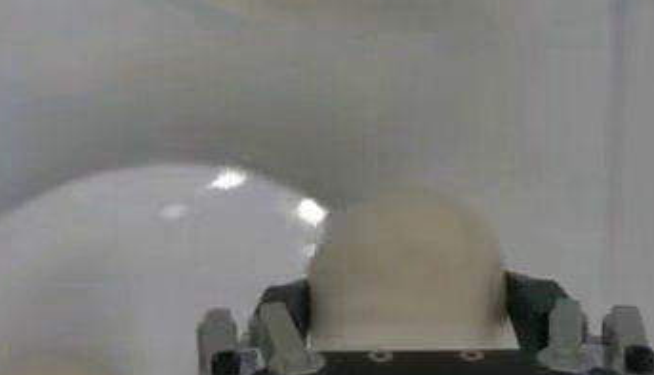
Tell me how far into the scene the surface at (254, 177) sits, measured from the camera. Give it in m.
0.396
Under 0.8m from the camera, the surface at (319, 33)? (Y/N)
Y
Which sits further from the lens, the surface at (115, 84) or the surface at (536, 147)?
surface at (536, 147)
